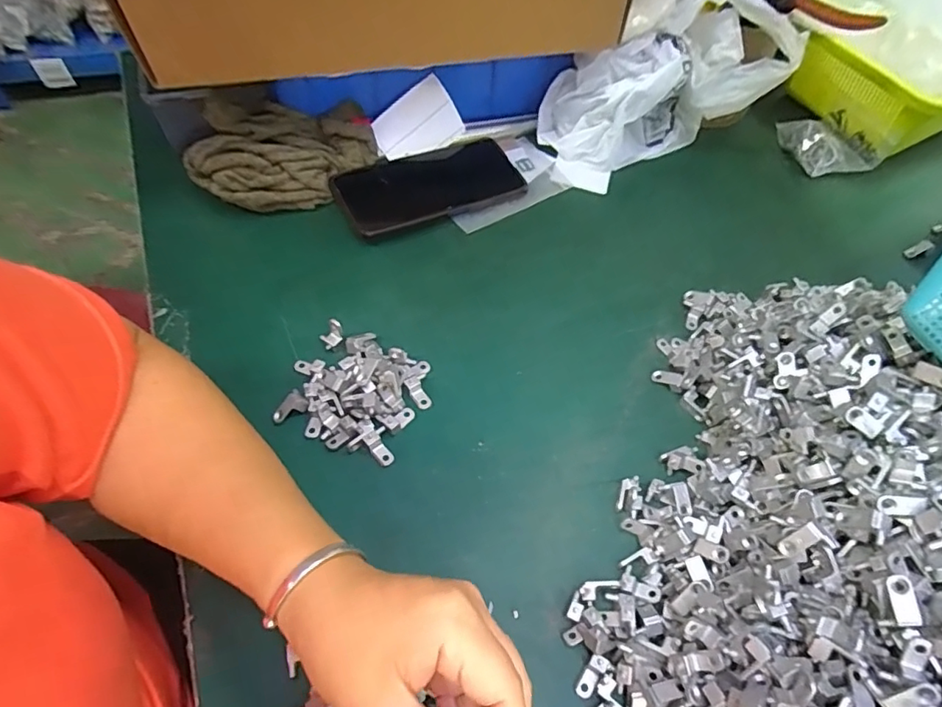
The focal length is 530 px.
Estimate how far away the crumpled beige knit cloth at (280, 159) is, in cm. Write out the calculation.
Edges: (186, 147), (373, 163)
Physical span ≈ 16.3 cm
Span in the image = √((373 - 186)² + (163 - 147)²) = 188 px
Depth = focal length × physical span / span in the image = 530 × 16.3 / 188 = 46.0 cm
